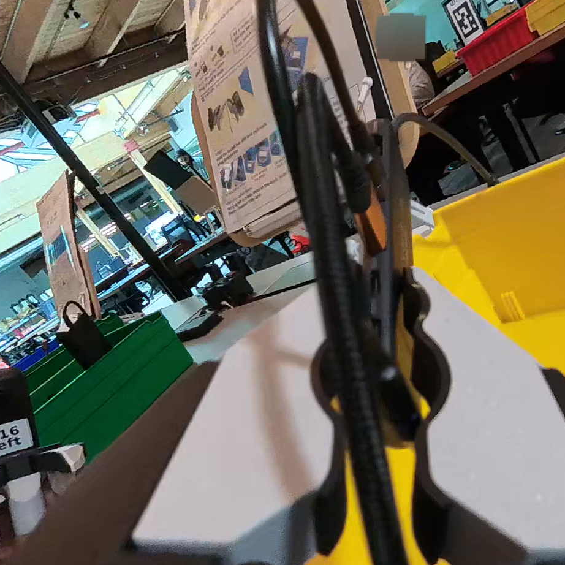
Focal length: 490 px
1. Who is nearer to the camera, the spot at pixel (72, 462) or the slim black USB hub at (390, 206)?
slim black USB hub at (390, 206)
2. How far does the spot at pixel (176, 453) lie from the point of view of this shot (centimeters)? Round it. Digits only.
8
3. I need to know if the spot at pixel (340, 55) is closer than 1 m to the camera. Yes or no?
yes
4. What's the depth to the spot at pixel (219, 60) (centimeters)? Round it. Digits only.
68
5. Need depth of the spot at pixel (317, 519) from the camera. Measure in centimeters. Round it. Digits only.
7
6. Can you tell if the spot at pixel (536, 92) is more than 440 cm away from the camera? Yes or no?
no
